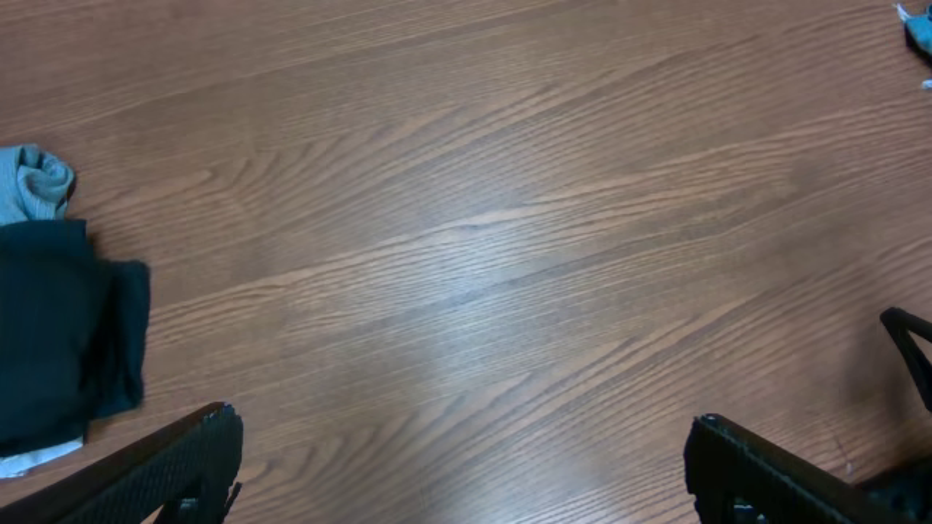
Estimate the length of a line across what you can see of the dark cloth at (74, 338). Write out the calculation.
True size ~ 17.9 cm
Edge pixels: (74, 221), (74, 437)
Size in pixels = 437 - 221 = 216 px
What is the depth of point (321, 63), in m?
0.498
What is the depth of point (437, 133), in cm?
49.4
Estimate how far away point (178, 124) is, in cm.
47.1
